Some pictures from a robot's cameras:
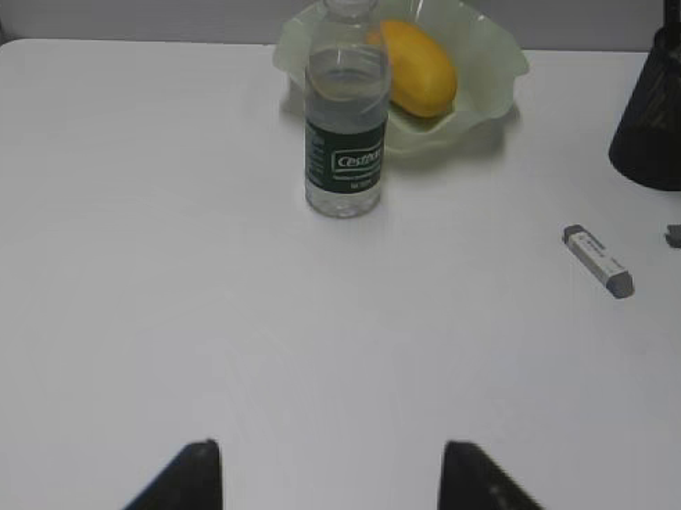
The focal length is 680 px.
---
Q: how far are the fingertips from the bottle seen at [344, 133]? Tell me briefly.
approx 374mm
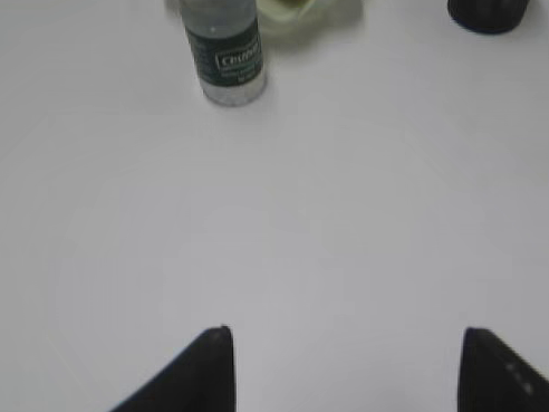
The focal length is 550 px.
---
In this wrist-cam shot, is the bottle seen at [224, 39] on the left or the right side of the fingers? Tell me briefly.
Hmm, left.
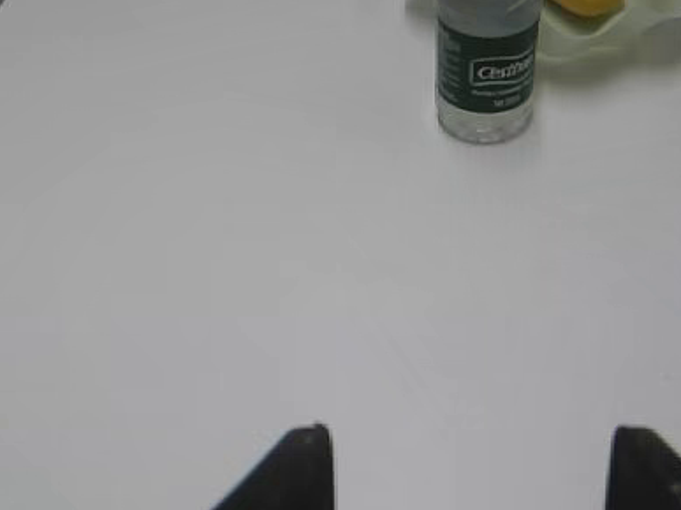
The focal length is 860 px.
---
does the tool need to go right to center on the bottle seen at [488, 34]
yes
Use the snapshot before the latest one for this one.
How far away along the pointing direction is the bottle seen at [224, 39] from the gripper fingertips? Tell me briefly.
Roughly 347mm ahead of the tips.
